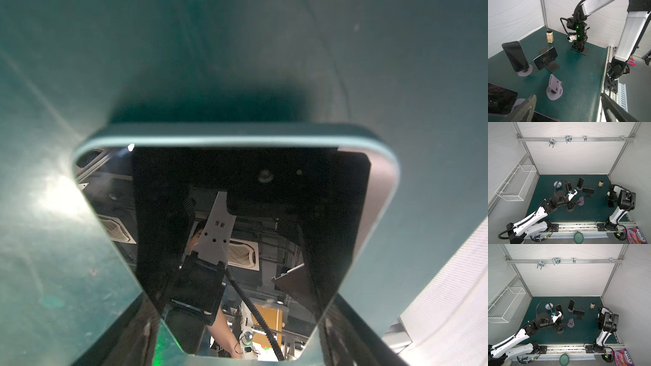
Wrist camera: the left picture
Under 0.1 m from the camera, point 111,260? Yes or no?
yes
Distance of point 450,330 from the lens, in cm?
20.2
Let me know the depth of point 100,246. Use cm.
7.3
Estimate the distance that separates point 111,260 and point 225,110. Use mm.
69
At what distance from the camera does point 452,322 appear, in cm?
19.6
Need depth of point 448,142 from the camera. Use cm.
7.3
